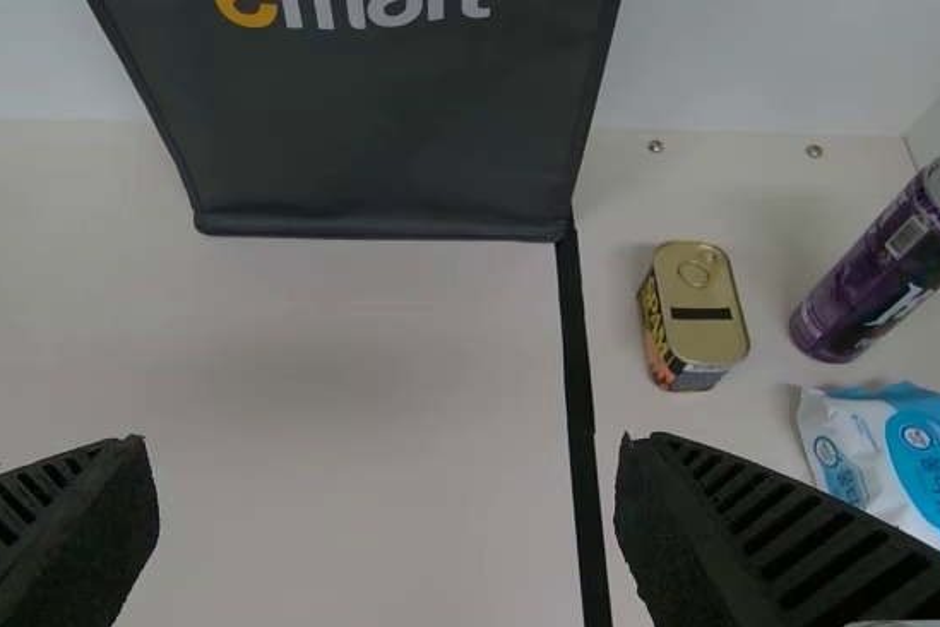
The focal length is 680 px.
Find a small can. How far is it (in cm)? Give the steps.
Location: (694, 321)
Edge pixels: (684, 242), (703, 390)
Size in pixels = √((703 − 684)² + (390 − 242)²) = 149 px
Real size ≈ 10.8 cm
Distance = focal length × real size / size in pixels = 680 × 10.8 / 149 = 49.3 cm
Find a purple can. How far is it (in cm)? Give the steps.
Location: (925, 238)
Edge pixels: (867, 232), (933, 292)
Size in pixels = √((933 − 867)² + (292 − 232)²) = 89 px
Real size ≈ 5.3 cm
Distance = focal length × real size / size in pixels = 680 × 5.3 / 89 = 40.5 cm
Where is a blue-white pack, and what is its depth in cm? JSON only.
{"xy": [884, 453], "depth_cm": 41.1}
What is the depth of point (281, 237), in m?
0.54
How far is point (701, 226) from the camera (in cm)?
55.2
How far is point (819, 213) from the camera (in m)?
0.56
